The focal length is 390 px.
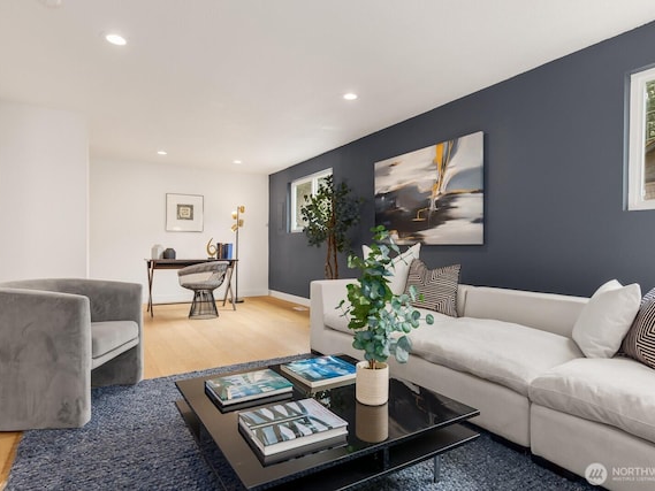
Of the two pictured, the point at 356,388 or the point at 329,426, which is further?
the point at 356,388

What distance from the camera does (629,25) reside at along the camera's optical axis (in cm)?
240

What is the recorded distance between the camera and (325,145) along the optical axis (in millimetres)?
5227

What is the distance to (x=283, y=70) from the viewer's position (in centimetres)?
298

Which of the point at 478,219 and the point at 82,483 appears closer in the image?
the point at 82,483

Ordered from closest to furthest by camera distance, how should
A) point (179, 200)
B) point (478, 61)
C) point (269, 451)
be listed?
1. point (269, 451)
2. point (478, 61)
3. point (179, 200)

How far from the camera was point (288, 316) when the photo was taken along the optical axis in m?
5.14

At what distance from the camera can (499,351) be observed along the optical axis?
1958mm

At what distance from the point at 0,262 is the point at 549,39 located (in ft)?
15.8

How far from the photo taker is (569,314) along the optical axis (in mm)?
2288

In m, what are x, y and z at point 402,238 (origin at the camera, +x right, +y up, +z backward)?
(0.79, 0.07, -4.15)

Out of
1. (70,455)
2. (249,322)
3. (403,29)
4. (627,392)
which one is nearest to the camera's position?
(627,392)

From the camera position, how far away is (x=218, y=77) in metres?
3.09

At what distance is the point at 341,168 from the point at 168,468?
13.7 ft

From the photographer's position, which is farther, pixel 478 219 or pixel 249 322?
pixel 249 322

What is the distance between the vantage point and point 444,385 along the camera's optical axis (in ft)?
7.02

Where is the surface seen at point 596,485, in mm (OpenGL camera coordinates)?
(1048, -936, -1539)

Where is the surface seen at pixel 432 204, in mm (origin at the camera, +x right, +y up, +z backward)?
(1010, 400, -3802)

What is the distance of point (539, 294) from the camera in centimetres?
254

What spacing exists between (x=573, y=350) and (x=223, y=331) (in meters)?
3.29

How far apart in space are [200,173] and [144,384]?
15.5ft

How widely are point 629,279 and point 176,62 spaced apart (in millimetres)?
3368

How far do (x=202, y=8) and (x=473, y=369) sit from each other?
2.42 meters
